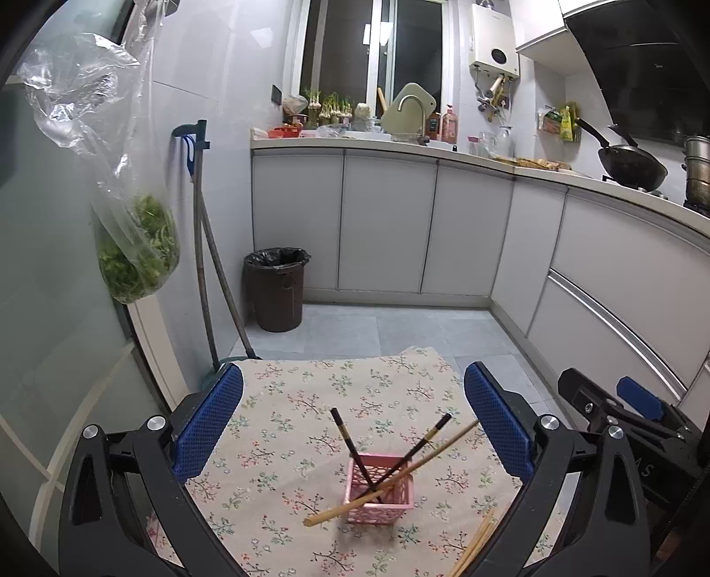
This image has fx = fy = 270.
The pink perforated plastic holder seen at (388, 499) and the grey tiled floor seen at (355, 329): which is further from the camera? grey tiled floor
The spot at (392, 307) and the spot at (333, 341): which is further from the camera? spot at (392, 307)
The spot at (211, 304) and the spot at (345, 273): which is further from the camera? spot at (345, 273)
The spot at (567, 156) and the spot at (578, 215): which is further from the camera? spot at (567, 156)
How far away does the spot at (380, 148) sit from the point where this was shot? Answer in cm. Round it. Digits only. 103
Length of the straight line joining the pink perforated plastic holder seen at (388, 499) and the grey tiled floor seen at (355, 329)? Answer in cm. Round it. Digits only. 92
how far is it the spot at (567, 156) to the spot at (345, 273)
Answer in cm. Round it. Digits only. 156
